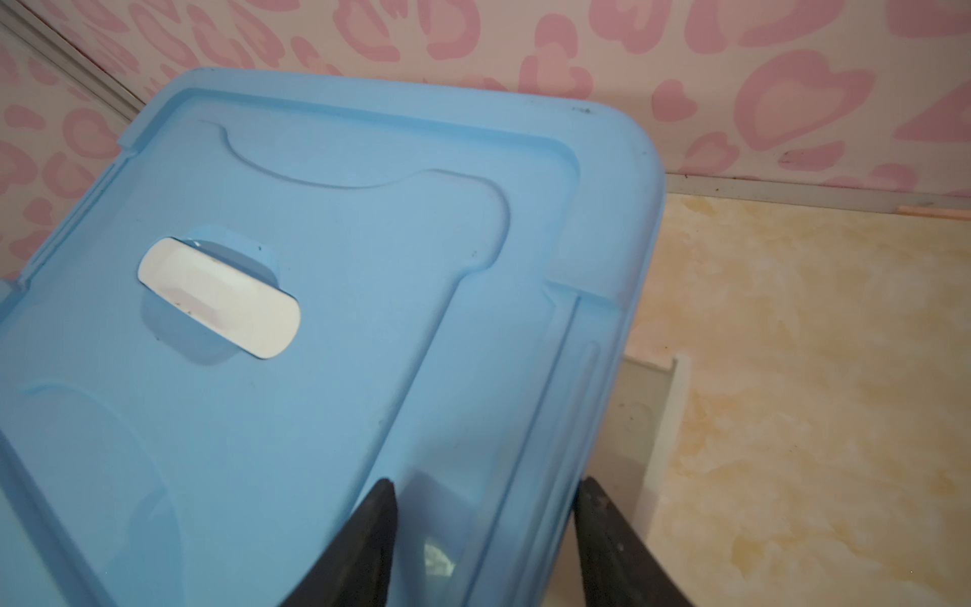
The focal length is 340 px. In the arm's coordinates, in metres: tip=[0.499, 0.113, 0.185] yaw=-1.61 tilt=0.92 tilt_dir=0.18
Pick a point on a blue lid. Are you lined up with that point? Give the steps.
Blue lid: pixel (450, 220)
Where the gripper would land if lowered straight down: (478, 498)
Error right in the image: about -0.009 m
Error up in the image: about 0.087 m
Image right, in the arm's axes = (cos(yaw), sin(yaw)) = (cos(-1.61), sin(-1.61)) = (-0.039, -0.999)
Image up, in the arm's axes = (-sin(yaw), cos(yaw)) = (0.999, -0.039)
Move = error right * image right + error up * image up = -0.009 * (-0.039, -0.999) + 0.087 * (0.999, -0.039) = (0.087, 0.006) m
Target = tip + move = (0.499, 0.113) + (0.087, 0.006) = (0.586, 0.119) m
Distance to move = sqrt(0.087^2 + 0.006^2) = 0.087 m
Lined up (within 0.02 m)? 0.087 >= 0.02, so no
